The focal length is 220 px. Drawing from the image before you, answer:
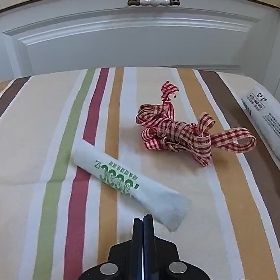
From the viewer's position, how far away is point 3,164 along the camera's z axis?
171 mm

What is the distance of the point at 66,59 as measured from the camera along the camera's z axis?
480 millimetres

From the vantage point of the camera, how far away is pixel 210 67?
594mm

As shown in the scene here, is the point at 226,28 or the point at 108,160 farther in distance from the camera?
the point at 226,28

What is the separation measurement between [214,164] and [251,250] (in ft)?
0.24

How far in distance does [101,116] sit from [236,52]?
0.54 metres

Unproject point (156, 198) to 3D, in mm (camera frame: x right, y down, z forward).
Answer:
(11, 37, 134)

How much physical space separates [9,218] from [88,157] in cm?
7.5

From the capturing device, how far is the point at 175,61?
56.1cm

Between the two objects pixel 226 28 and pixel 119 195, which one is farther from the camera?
pixel 226 28

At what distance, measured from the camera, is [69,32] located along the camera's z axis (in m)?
0.44

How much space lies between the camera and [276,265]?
4.07 inches

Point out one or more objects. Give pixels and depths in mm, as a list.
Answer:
- red checked ribbon (188, 134): 160 mm

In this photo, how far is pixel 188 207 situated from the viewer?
13.9 cm

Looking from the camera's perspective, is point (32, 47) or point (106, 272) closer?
point (106, 272)

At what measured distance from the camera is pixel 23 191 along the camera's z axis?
0.15 meters

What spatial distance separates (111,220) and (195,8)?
525 millimetres

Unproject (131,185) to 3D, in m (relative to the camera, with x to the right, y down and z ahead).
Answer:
(-0.006, 0.029, 0.142)
